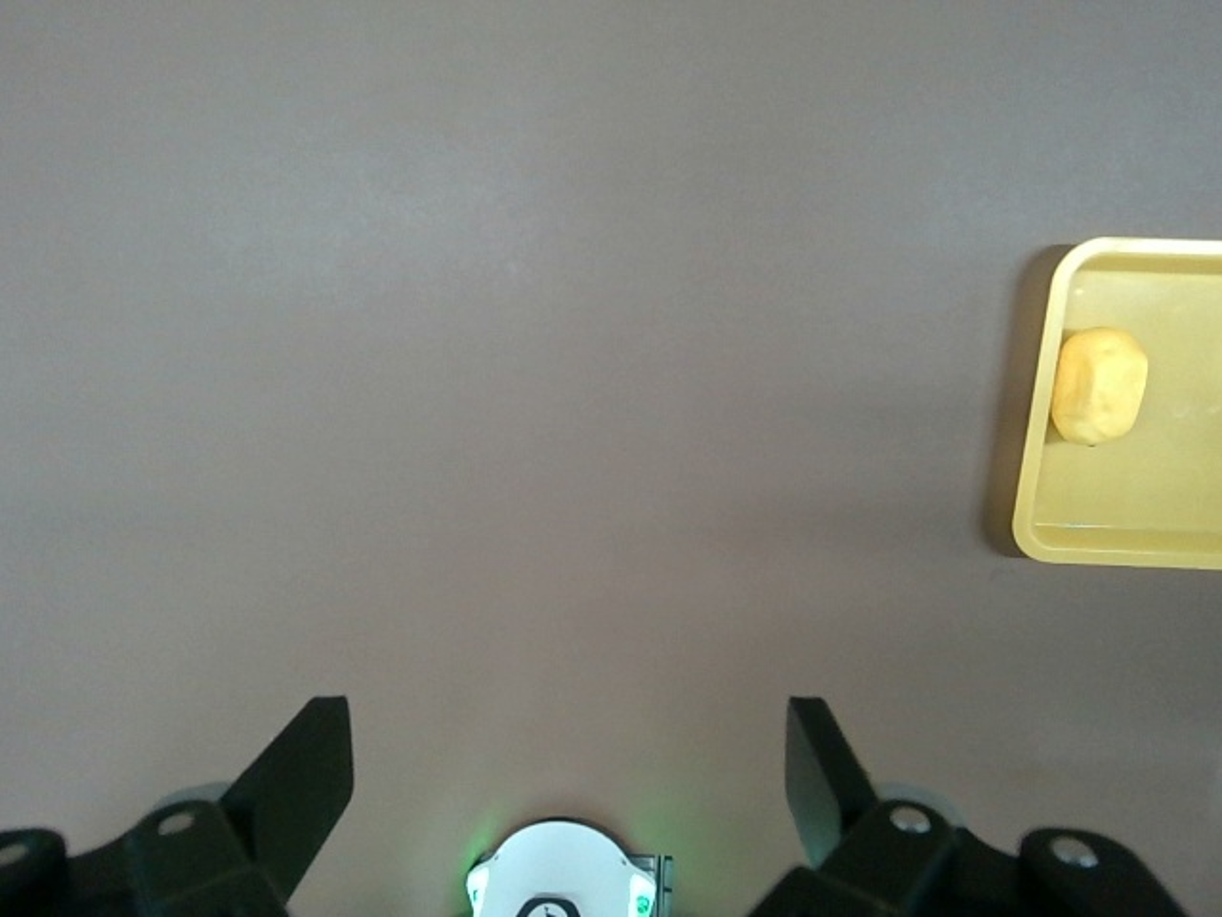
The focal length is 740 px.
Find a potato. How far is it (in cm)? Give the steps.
Pixel: (1098, 386)
Edge pixels: (1089, 446), (1109, 329)
Size in the image = sqrt((1109 - 1089)**2 + (446 - 329)**2) = 119 px
Real size ~ 9.2 cm
Distance = focal length * real size / size in the image = 740 * 9.2 / 119 = 57.2 cm
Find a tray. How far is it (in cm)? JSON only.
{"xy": [1127, 526], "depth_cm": 62.0}
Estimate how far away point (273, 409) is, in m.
0.635
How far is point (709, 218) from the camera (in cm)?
59.1
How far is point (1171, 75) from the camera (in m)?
0.550
